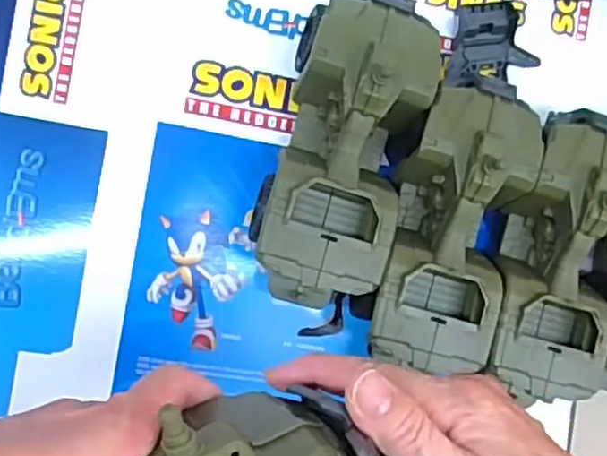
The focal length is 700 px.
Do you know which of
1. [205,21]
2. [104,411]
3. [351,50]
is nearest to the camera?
[104,411]

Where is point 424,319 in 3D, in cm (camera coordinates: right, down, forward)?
(7.3, 5.5, 42.2)

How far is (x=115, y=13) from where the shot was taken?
444mm

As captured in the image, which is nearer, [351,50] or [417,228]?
[351,50]

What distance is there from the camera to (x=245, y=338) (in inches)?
18.44

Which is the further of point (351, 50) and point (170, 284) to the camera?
point (170, 284)

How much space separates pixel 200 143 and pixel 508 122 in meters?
0.196

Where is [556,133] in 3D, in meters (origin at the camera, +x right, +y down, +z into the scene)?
(0.159, -0.059, 0.438)

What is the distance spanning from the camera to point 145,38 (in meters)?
0.447

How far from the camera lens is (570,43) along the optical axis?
50.8cm

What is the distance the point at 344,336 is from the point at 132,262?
0.492 ft

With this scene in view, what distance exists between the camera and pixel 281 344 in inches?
18.60

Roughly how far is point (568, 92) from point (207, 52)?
26.0 centimetres

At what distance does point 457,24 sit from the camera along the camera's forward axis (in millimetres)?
482

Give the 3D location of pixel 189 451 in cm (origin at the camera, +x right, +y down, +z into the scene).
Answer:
(-3.7, 7.2, 22.7)

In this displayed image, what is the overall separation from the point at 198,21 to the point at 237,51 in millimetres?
32

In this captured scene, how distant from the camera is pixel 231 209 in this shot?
0.464 meters

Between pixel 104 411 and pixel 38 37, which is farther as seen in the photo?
pixel 38 37

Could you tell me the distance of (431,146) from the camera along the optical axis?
0.417m

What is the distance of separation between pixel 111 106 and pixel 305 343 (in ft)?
0.664

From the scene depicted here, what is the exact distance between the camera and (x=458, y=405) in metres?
0.257

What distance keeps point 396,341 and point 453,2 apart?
242 mm

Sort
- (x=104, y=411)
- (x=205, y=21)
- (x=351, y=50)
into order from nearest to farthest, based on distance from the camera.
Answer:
(x=104, y=411) < (x=351, y=50) < (x=205, y=21)
